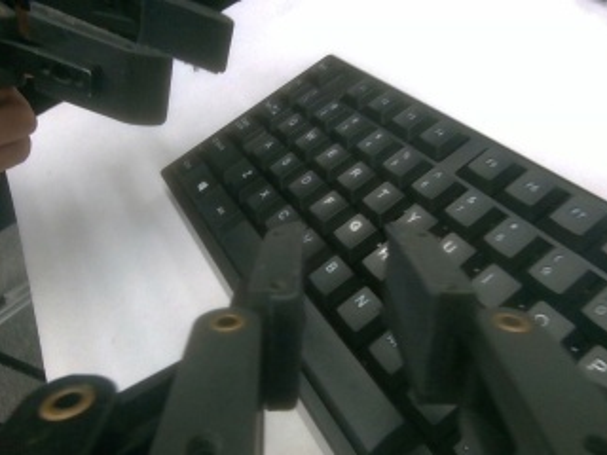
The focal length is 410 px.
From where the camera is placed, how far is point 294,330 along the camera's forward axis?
0.075 meters

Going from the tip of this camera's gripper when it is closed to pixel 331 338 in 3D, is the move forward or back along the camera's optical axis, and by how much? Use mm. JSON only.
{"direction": "forward", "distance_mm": 33}

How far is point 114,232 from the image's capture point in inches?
9.44

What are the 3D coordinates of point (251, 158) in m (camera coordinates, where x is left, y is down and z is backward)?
(0.028, -0.037, -0.222)

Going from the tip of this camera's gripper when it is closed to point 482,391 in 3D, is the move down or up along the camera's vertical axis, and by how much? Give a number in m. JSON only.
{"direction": "down", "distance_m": 0.021}

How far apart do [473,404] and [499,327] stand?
1.6 cm

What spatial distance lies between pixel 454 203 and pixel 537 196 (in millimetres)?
29

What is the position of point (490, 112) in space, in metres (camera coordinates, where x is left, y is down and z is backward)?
(-0.098, -0.060, -0.214)

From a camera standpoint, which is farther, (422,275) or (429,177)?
(429,177)

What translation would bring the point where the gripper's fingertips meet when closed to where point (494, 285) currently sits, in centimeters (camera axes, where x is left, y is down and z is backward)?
(-5.3, 1.3, -2.4)

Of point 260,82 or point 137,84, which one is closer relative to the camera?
point 137,84

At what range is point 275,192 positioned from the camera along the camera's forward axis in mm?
195

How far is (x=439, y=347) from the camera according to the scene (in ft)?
0.248

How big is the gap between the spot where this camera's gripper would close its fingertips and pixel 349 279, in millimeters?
46

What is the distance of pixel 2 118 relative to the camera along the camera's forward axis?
19.3 cm

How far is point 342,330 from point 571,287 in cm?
7.6

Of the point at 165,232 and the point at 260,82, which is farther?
the point at 260,82

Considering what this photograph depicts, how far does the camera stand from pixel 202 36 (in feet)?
0.606

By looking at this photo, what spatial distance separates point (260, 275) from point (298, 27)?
30.1 centimetres

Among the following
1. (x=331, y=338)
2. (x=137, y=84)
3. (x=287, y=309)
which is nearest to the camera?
(x=287, y=309)

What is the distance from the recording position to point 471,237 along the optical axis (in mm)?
152

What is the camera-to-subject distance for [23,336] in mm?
1074

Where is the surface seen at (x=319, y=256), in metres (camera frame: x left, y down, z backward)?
(-0.007, 0.012, -0.166)

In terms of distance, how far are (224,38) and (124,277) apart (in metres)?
0.129

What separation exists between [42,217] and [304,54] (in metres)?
0.212

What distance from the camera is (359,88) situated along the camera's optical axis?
220 millimetres

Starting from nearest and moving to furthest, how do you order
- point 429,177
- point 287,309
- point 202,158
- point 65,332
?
point 287,309 < point 429,177 < point 65,332 < point 202,158
